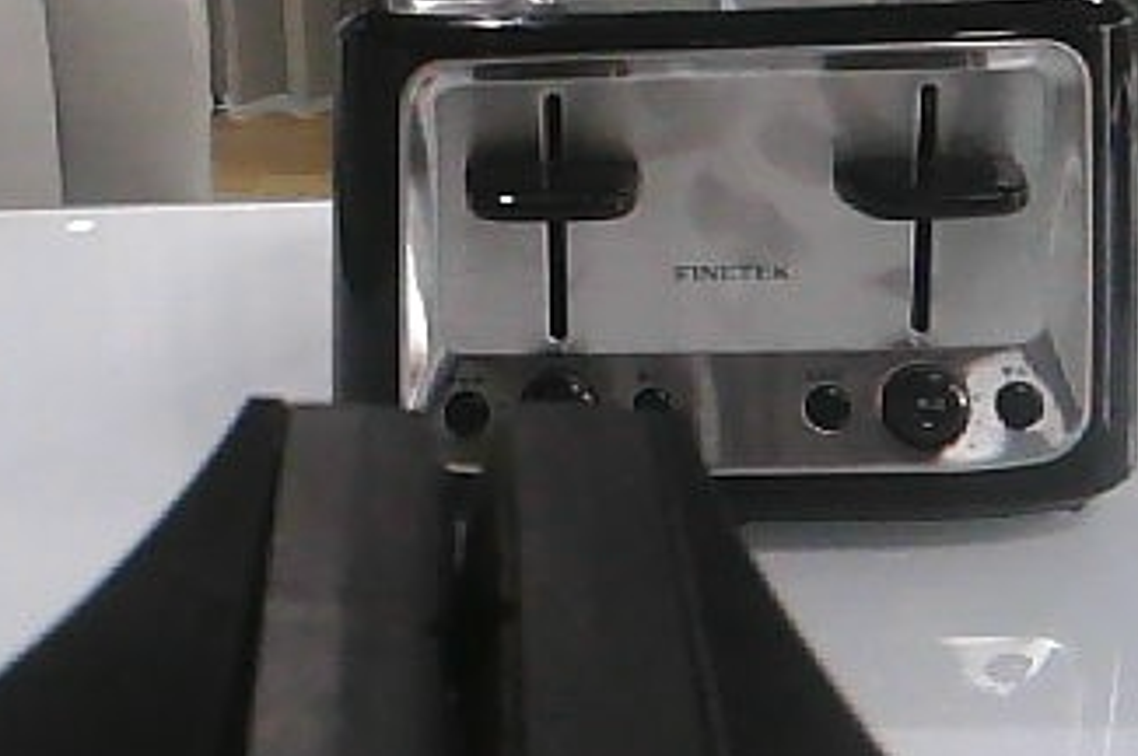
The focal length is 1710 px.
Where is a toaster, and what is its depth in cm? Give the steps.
Pixel: (772, 180)
Edge pixels: (338, 221), (1136, 207)
Apparent size = √((1136 − 338)² + (221 − 207)²) = 798 px
Physical size ≈ 24.8 cm
Distance from the camera = focal length × physical size ÷ apparent size = 1710 × 24.8 ÷ 798 = 53.1 cm
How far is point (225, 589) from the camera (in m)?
0.092
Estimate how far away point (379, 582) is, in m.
0.095
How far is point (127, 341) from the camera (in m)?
0.759
